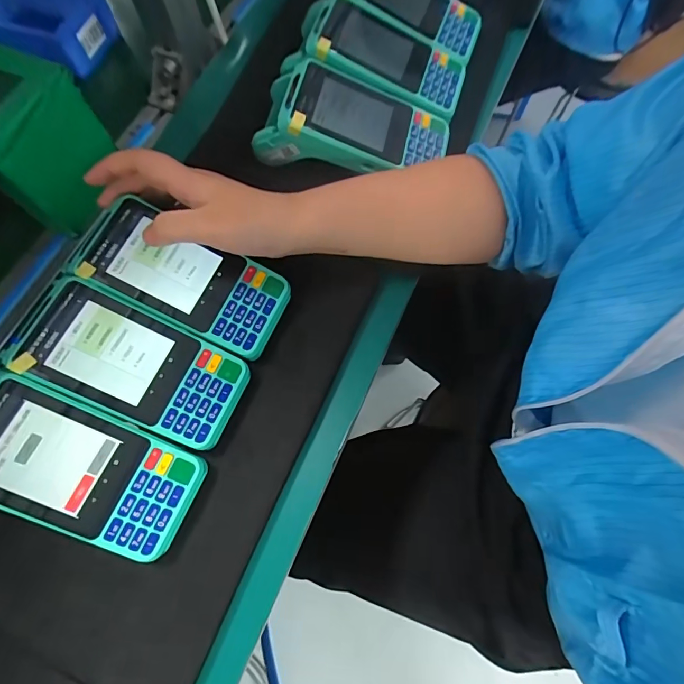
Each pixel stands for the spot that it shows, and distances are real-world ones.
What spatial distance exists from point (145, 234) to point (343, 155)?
0.18 m

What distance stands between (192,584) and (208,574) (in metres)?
0.01

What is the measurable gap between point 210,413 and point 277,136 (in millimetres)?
239

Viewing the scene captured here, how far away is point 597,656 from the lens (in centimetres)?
20.0

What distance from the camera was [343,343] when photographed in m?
0.35

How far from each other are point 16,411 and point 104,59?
1.355 feet

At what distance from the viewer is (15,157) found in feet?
0.96

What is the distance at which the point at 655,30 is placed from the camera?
2.346 feet

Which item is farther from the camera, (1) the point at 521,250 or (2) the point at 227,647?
(1) the point at 521,250

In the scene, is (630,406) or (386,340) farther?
(386,340)

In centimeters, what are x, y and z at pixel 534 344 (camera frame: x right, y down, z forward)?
(13.4, 0.2, 28.7)

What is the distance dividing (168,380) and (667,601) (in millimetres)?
302

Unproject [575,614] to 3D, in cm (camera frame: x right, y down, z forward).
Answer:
(12.9, 15.1, 22.8)

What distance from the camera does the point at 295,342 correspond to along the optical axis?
1.122 ft

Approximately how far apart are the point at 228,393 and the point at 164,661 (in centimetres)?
17.6

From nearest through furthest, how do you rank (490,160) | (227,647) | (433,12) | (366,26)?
(227,647) < (490,160) < (366,26) < (433,12)

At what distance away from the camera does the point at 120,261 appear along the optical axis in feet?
1.00

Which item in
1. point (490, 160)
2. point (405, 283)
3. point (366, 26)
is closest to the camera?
point (490, 160)

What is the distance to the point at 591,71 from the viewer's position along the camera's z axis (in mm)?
806

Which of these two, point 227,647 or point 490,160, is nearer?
point 227,647

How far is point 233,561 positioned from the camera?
0.29m

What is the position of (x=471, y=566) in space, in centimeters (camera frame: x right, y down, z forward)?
(13.7, 23.8, 43.6)

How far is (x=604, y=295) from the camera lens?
0.25 m
